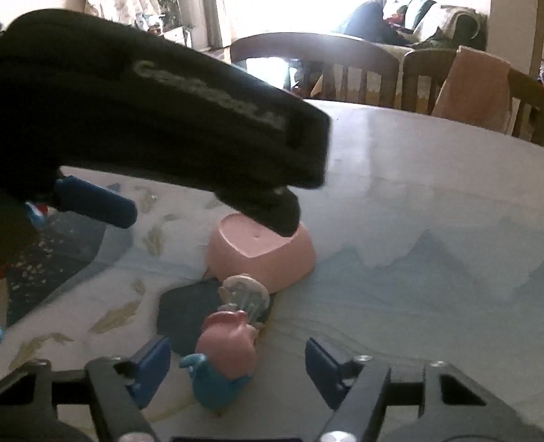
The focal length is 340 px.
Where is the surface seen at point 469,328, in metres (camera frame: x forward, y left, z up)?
(0.173, -0.119, -0.059)

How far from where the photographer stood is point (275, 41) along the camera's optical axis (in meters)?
0.781

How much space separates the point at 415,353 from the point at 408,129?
285mm

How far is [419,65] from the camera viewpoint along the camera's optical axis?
27.60 inches

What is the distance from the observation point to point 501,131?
0.727m

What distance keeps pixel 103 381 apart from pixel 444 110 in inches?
34.83

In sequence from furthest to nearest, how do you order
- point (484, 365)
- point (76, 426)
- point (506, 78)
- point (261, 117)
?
point (506, 78)
point (484, 365)
point (76, 426)
point (261, 117)

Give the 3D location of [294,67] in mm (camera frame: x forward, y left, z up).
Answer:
(2208, -170, 1067)

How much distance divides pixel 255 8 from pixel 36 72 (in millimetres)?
4699

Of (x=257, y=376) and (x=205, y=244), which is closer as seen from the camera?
(x=257, y=376)

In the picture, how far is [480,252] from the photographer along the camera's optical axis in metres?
0.221

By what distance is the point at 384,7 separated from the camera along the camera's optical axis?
10.391ft

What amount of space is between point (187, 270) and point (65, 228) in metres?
0.137

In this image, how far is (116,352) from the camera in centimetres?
16.9

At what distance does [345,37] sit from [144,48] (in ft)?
2.583

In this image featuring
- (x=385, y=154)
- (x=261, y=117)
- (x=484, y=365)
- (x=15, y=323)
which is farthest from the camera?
(x=385, y=154)

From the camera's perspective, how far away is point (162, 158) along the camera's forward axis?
7.6 centimetres

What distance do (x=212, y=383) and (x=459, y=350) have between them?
135mm

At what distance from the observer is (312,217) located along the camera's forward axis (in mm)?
253

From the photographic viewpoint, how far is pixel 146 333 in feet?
0.588

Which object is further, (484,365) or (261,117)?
(484,365)

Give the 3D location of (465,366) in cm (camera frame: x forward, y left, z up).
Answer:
(15.4, -10.9, -7.5)
